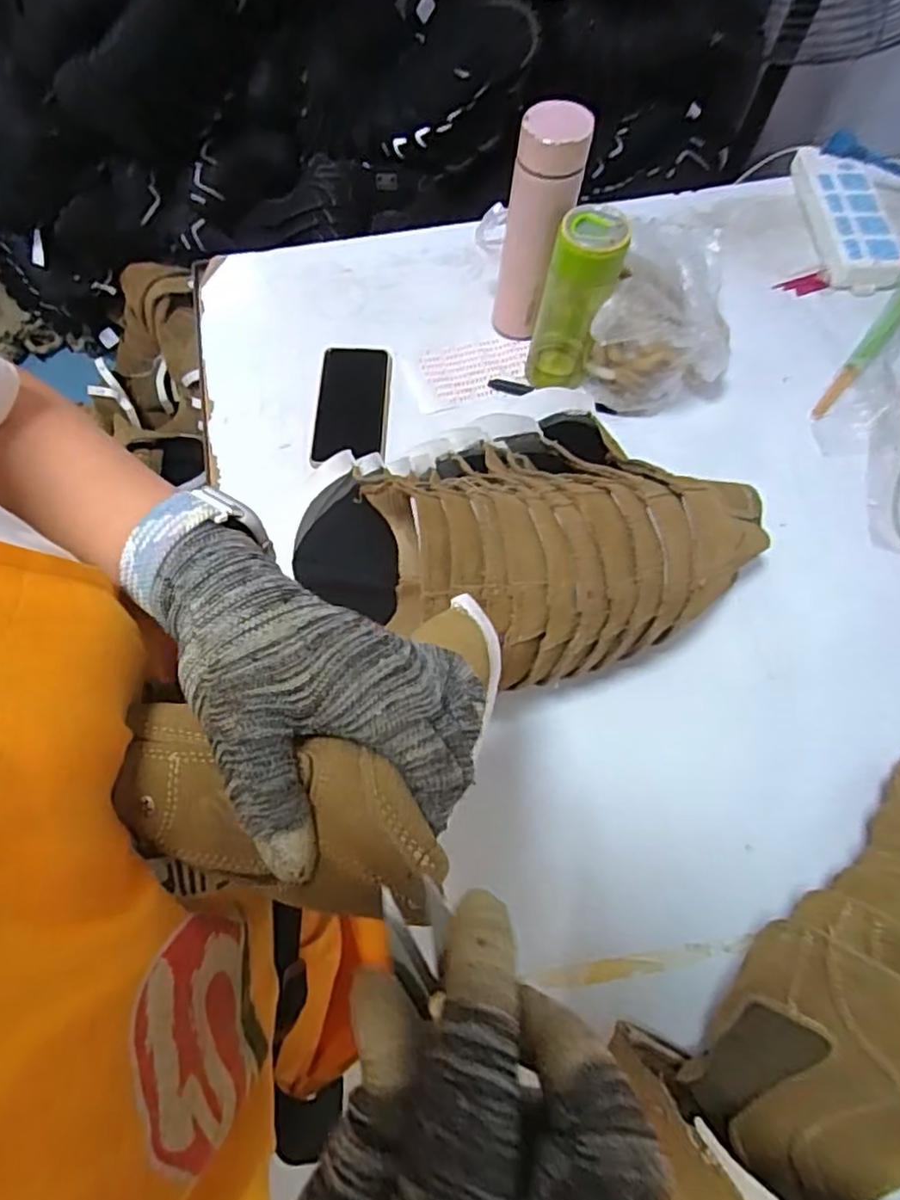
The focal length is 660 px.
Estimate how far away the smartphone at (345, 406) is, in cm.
74.4
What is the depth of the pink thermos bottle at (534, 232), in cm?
68.9
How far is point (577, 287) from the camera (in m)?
0.642
